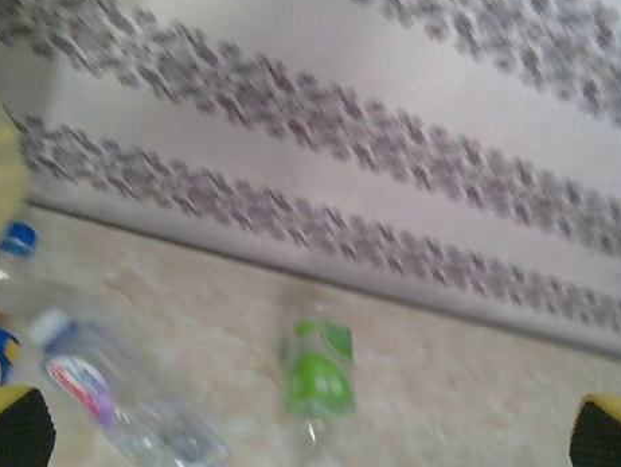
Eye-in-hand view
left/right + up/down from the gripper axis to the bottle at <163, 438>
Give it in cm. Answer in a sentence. The in-plane displacement from the gripper axis to the bottle at <163, 438> amounts to 12.0 centimetres to the left and 27.7 centimetres down.
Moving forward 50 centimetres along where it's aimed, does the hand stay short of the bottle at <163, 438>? no
